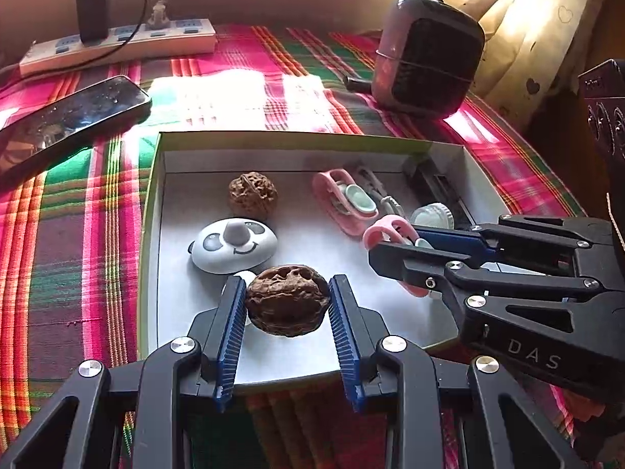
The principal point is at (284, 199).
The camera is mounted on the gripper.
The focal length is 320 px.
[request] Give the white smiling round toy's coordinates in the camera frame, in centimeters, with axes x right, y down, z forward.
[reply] (-2.8, 2.0, 15.0)
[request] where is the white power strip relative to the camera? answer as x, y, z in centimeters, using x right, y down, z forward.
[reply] (-11.9, -19.9, 32.0)
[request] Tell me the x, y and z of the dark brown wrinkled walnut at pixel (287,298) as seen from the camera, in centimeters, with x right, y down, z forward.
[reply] (0.0, 3.2, 10.4)
